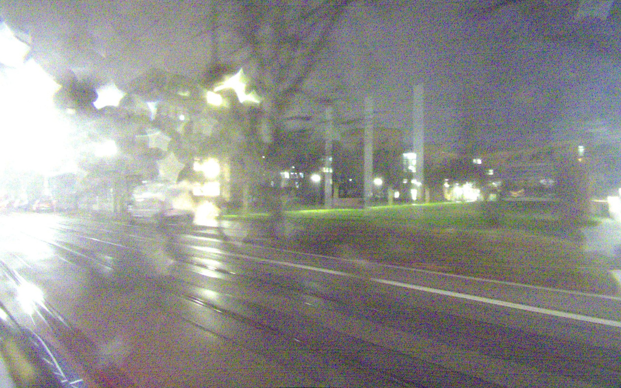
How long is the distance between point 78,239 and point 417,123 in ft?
58.6

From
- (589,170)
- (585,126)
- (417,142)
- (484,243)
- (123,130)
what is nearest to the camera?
(484,243)

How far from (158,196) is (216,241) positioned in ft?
21.8

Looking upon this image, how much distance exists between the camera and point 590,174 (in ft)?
34.1

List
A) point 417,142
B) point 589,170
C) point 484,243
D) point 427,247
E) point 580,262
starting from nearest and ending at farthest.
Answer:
point 580,262 < point 484,243 < point 427,247 < point 589,170 < point 417,142

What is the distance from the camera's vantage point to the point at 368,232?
9618mm

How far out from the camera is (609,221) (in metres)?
12.8

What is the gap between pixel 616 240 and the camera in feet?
31.9

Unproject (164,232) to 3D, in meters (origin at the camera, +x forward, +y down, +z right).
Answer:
(16.91, 2.02, -7.38)

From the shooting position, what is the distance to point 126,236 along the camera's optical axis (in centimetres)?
1395

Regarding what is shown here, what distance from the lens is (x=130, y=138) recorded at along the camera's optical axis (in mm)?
56980

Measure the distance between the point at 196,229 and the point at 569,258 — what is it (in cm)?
1494

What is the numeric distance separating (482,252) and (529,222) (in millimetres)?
12173

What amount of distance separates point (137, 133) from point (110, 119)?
554 inches

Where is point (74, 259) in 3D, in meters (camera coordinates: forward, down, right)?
(8.25, 1.65, -5.91)

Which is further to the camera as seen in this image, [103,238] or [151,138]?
[151,138]

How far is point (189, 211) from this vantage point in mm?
18419

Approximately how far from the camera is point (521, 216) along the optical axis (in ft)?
67.1

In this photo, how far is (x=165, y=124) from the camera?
5114 centimetres

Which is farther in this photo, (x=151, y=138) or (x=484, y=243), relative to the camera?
(x=151, y=138)

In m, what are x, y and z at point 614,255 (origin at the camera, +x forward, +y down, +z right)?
(6.60, 1.24, 6.32)

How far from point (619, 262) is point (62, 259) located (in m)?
12.2

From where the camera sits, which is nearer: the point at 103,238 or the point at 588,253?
the point at 588,253
